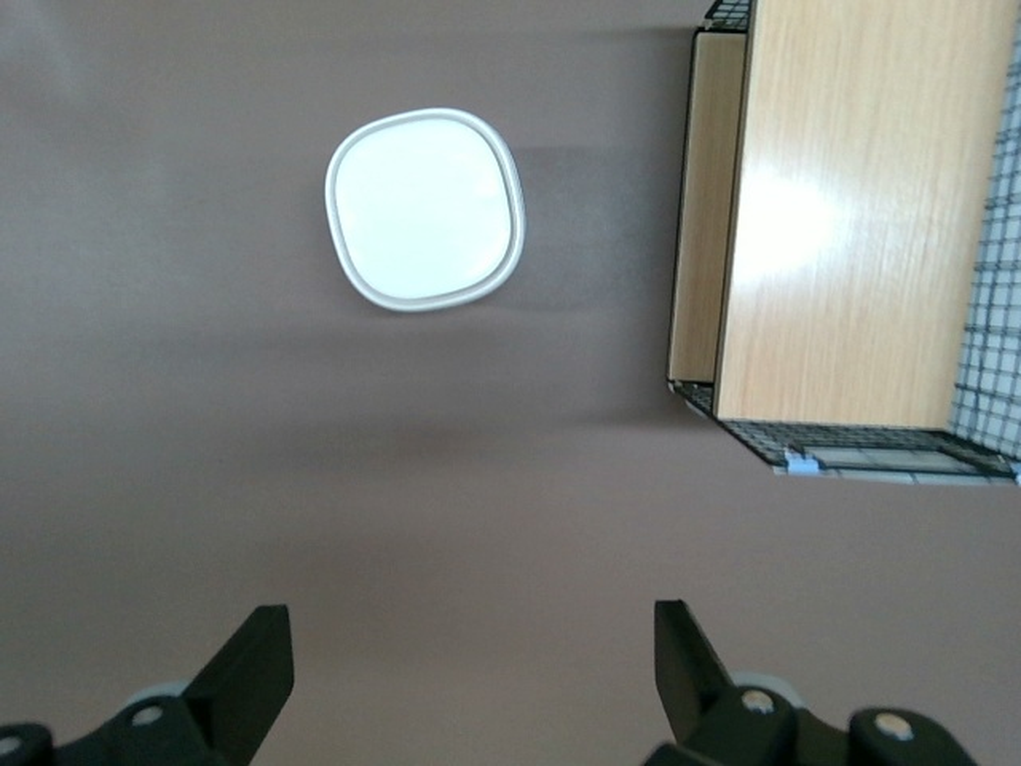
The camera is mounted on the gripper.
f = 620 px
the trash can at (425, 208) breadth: 13.0 centimetres.
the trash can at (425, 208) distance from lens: 41.0 centimetres.
